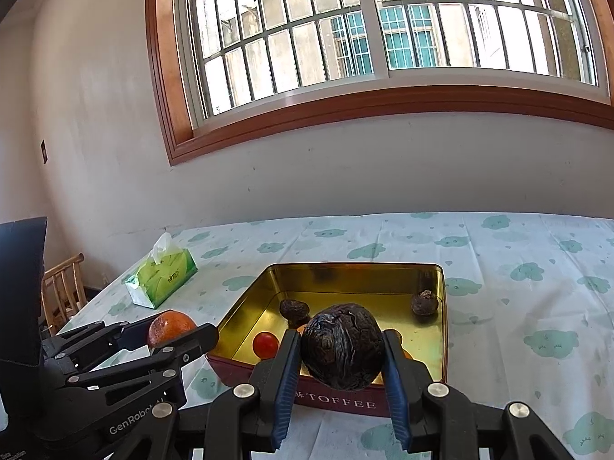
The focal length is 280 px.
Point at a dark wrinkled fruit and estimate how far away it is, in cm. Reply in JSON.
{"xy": [342, 346], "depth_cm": 10.4}
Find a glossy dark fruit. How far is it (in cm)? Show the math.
Pixel: (294, 311)
Opposite edges: (280, 313), (309, 313)
Span in the image = 309 - 280 = 29 px
True span: about 3.6 cm
Depth = focal length * true span / span in the image = 280 * 3.6 / 29 = 34.8 cm
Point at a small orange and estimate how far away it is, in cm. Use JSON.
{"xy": [168, 326], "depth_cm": 16.3}
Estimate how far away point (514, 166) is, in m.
0.57
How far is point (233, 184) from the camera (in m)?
0.83
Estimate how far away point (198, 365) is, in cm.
30.4
